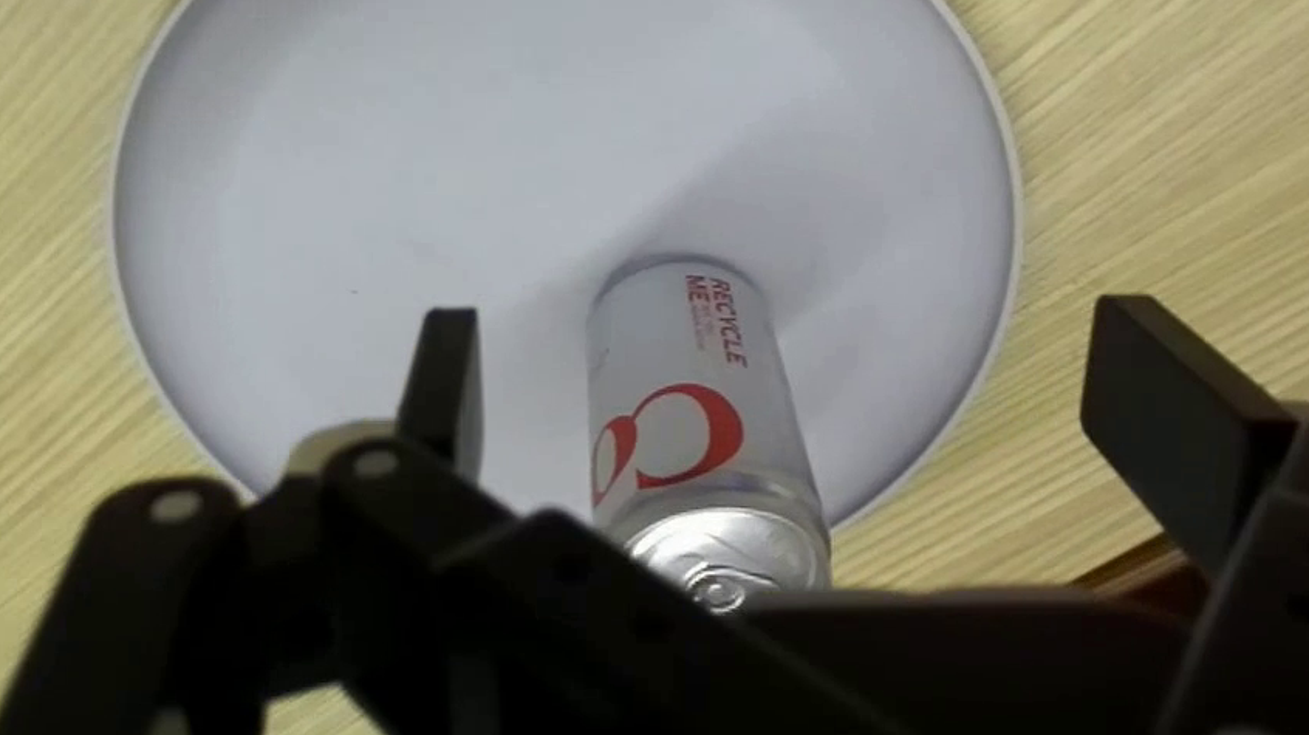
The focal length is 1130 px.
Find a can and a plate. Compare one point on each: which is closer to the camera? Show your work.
Can: at (710, 404), depth ~ 28.3 cm
Plate: at (500, 109), depth ~ 32.0 cm
Compare the depths: 28.3 < 32.0
Closer: can
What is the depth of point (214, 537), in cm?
10.1
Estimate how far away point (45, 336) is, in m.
0.37
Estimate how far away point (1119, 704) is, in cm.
8.2
